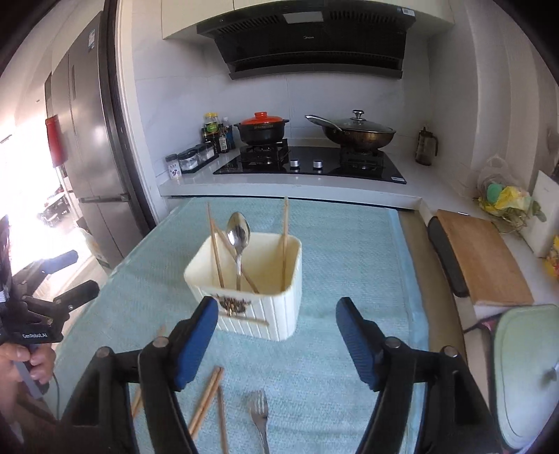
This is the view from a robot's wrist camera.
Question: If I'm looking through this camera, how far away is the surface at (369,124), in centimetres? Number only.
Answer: 69.9

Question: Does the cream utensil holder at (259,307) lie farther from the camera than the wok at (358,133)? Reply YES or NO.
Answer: NO

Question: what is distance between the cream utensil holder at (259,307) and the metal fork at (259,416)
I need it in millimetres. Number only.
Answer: 154

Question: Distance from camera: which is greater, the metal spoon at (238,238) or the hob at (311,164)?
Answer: hob

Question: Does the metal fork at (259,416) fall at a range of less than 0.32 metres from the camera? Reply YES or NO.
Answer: YES

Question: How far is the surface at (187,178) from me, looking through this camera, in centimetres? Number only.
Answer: 84.0

